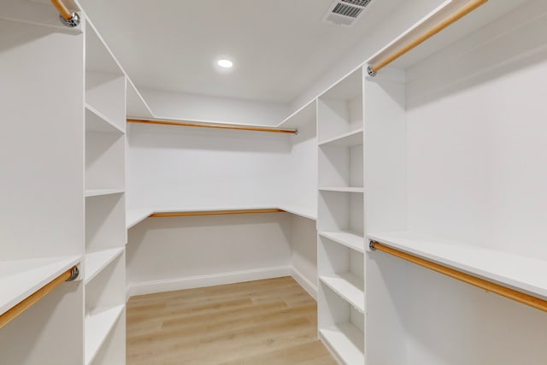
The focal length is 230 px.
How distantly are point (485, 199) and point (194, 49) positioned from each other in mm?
2230

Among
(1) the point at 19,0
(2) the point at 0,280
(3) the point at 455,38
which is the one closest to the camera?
(2) the point at 0,280

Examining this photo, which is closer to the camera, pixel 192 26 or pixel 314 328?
pixel 192 26

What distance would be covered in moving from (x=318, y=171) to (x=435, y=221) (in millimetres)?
885

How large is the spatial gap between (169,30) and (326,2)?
1134 millimetres

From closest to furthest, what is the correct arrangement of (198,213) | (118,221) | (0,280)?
(0,280) < (118,221) < (198,213)

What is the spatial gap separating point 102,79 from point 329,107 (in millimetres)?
1622

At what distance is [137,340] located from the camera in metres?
1.88

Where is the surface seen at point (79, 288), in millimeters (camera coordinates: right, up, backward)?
(-802, -439, -952)

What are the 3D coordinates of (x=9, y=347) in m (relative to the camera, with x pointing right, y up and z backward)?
(-1.00, -0.62, -0.87)

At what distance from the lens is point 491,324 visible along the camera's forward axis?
1036mm

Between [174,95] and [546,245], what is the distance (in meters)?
3.29

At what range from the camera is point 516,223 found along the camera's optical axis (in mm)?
952

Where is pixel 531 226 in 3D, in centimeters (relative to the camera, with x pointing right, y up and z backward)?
(102, -17, -91)

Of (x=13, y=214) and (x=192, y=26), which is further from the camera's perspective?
(x=192, y=26)

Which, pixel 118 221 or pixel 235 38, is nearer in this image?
pixel 118 221

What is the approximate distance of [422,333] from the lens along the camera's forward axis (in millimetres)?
1356

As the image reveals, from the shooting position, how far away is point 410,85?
143cm

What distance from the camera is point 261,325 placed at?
2.08m

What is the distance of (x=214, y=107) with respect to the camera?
9.77ft

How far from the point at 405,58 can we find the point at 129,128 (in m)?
2.74

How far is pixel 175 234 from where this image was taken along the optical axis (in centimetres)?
281

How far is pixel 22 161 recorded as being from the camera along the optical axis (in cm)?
89
